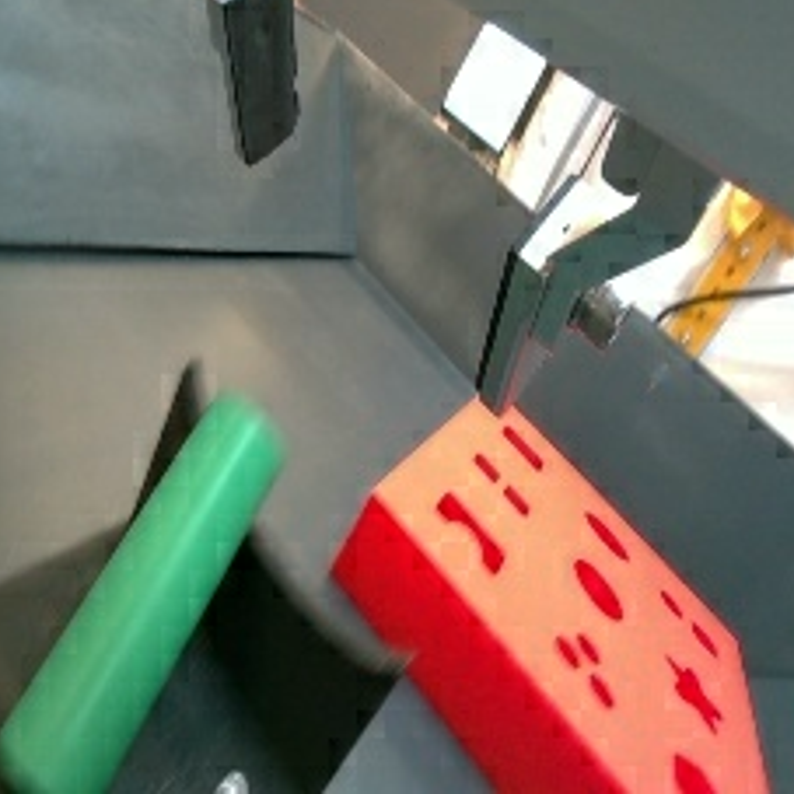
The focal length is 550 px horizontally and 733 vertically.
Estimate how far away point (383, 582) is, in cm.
28.3
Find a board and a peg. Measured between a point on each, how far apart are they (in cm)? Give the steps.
Board: at (575, 617), depth ~ 30.3 cm
Peg: at (148, 599), depth ~ 16.3 cm
Difference across the image ~ 19.6 cm
Depth difference = 30.3 - 16.3 = 14.0 cm
Distance = sqrt(difference across the image**2 + depth difference**2) = sqrt(19.6**2 + 14.0**2) = 24.1 cm
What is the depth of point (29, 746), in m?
0.14
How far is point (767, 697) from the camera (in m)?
0.45
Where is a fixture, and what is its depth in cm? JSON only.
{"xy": [302, 697], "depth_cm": 19.9}
